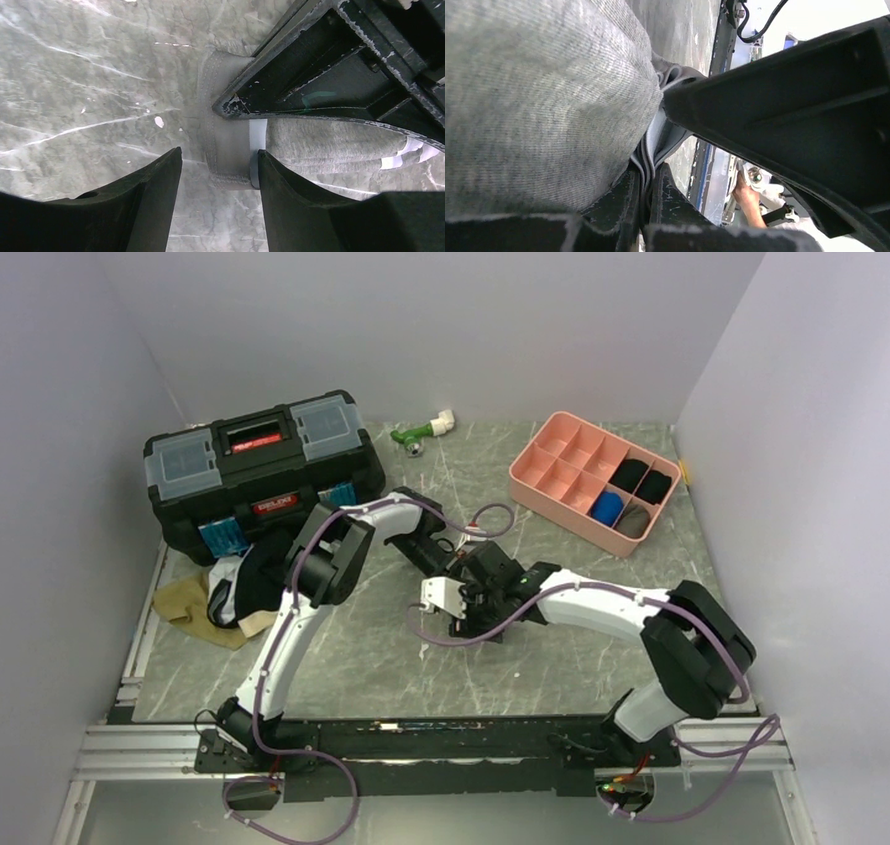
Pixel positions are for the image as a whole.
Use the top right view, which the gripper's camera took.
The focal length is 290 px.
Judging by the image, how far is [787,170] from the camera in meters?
0.10

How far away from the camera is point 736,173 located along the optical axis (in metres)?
1.16

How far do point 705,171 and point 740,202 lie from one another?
806 mm

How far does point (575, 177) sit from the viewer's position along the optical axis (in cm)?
8.0

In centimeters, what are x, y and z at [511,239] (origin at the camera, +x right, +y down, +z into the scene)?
(-1.8, 1.3, 3.2)

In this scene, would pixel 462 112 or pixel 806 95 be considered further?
pixel 806 95

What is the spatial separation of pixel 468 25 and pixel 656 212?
0.202 feet

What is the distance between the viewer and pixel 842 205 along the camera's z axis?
98 millimetres

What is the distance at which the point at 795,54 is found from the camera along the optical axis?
0.10 metres

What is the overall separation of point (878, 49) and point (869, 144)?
3.3cm

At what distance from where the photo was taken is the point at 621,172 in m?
0.11

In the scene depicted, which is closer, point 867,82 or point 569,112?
point 569,112

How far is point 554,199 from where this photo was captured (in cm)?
7.4

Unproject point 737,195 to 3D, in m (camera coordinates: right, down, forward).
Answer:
(0.281, 0.278, 1.140)

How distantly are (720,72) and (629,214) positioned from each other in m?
0.32

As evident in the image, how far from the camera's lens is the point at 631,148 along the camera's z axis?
0.348 feet

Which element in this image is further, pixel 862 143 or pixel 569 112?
pixel 862 143
